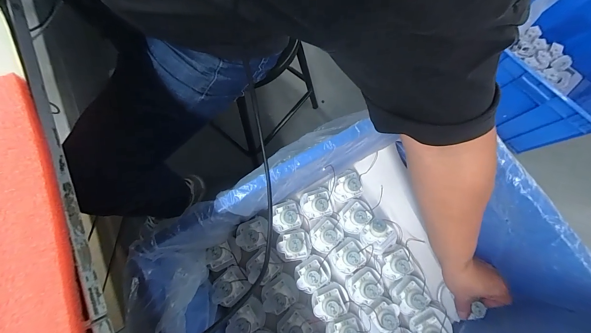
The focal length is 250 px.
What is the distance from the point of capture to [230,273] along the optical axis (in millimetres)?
471

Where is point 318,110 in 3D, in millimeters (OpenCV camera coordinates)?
(90, -226, 1015)

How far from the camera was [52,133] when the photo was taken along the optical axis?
0.19 metres

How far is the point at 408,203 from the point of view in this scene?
22.02 inches

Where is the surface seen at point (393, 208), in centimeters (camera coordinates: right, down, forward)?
(21.5, 9.1, 55.5)

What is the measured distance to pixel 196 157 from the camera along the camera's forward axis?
2.791ft

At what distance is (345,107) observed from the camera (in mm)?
1033

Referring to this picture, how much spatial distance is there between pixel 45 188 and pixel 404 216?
56.5 centimetres

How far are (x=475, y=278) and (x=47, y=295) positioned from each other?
497 mm

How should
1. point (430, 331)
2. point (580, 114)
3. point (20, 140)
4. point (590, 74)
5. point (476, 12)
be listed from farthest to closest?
point (590, 74) → point (580, 114) → point (430, 331) → point (20, 140) → point (476, 12)

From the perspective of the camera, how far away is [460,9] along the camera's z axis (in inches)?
5.59

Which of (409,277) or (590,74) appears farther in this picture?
(590,74)

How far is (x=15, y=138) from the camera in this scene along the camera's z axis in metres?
0.17

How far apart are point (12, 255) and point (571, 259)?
578 mm

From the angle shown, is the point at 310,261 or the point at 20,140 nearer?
the point at 20,140

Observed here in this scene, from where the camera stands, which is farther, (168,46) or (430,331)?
(430,331)

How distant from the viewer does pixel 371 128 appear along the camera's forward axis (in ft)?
1.25

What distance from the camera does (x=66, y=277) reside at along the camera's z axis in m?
0.15

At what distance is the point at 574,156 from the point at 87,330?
1895 mm

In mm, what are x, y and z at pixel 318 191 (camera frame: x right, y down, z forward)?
(49, 53, 532)

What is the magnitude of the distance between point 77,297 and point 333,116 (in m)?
0.96

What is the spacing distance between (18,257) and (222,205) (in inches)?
8.06

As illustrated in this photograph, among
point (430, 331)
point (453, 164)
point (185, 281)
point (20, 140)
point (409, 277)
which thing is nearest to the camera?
point (20, 140)
